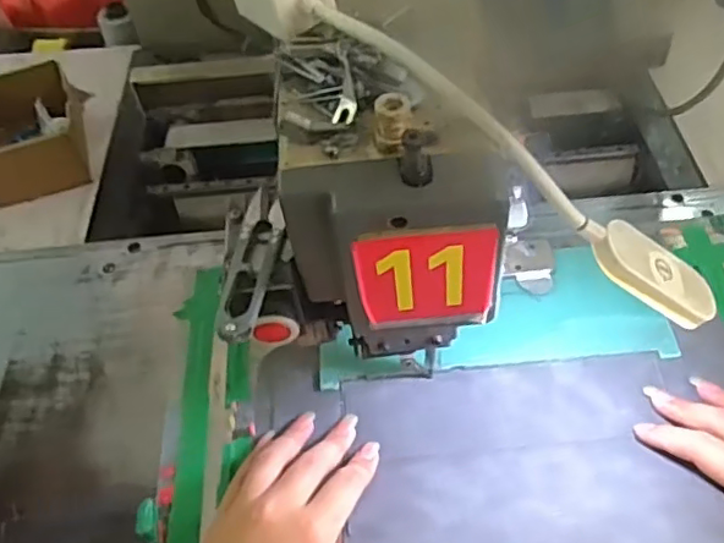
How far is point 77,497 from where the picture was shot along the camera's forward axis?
18.69 inches

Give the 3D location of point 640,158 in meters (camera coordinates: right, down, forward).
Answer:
(0.270, -0.110, 0.653)

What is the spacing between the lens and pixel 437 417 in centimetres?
48.4

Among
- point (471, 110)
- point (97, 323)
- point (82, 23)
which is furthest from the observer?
point (82, 23)

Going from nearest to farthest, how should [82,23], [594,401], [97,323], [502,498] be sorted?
[502,498], [594,401], [97,323], [82,23]

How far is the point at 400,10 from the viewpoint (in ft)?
1.243

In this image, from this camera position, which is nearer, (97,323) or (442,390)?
(442,390)

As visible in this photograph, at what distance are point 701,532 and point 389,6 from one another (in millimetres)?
347

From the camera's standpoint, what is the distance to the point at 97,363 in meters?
0.540

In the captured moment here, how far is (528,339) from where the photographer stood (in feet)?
1.675

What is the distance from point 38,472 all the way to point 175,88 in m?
0.368

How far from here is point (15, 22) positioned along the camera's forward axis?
36.21 inches

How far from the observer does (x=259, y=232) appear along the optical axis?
14.64 inches

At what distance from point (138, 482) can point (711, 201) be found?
1.692 ft

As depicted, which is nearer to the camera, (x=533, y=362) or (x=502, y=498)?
(x=502, y=498)

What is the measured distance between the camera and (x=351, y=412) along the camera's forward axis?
489 millimetres

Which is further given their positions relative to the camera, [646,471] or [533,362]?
[533,362]

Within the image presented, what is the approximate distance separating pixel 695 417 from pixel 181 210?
48.7cm

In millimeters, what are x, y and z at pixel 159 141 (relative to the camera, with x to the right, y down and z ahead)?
(-215, -139, 742)

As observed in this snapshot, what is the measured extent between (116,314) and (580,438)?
0.371 meters

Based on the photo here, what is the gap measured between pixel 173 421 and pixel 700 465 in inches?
13.97

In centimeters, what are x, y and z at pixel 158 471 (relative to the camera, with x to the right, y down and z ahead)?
(-13.9, 13.7, 48.0)

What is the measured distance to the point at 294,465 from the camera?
0.435 metres
